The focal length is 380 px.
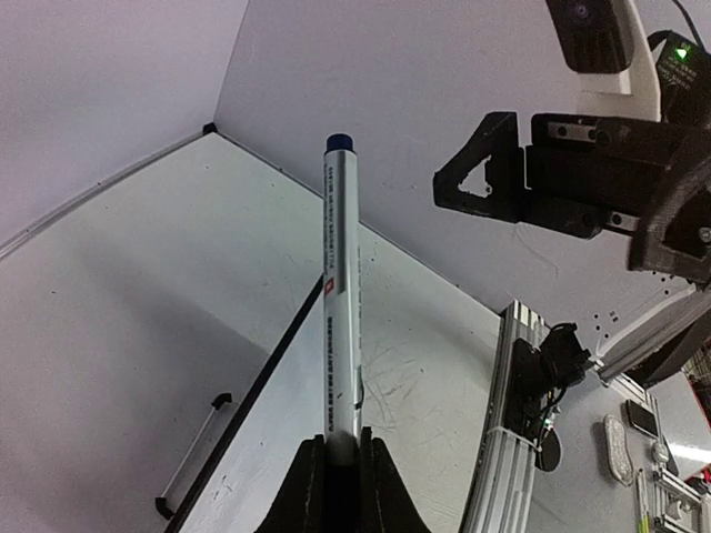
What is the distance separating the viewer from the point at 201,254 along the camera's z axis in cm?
52.4

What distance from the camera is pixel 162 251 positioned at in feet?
1.634

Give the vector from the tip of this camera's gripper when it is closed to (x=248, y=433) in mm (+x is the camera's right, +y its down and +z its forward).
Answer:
(-63, 59, 125)

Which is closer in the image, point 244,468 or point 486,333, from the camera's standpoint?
point 244,468

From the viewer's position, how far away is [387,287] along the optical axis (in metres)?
0.637

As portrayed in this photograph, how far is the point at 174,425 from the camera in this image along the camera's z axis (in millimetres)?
357

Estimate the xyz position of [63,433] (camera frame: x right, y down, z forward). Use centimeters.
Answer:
(-29.7, 18.3, 29.2)

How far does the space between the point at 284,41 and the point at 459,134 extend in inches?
14.09

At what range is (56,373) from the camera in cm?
32.6

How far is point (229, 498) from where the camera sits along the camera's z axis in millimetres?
197

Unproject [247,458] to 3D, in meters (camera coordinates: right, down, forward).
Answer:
(-0.064, 0.128, 0.216)

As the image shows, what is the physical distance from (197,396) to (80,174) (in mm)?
394

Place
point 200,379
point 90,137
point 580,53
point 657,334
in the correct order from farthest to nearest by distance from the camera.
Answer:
point 657,334, point 90,137, point 200,379, point 580,53

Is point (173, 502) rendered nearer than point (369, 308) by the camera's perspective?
Yes

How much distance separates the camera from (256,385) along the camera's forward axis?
23.1 centimetres

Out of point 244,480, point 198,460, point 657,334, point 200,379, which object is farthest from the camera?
point 657,334

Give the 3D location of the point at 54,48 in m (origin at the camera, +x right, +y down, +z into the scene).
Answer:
(-0.351, -0.255, 0.312)

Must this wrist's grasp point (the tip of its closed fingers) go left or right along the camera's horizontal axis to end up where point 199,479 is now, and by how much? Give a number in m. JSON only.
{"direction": "left", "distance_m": 0.083}

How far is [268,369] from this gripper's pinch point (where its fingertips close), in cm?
15.9

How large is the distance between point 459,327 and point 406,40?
498 mm

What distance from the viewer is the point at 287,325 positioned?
19.96 inches

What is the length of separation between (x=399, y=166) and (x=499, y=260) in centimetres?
26.1

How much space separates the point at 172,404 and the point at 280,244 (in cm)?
30.8

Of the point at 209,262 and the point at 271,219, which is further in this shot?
the point at 271,219

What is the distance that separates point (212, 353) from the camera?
0.434 meters

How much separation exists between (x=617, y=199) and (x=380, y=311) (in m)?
0.453

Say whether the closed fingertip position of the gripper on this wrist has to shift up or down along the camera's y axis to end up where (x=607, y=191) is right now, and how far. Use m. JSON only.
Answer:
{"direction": "up", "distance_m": 0.089}
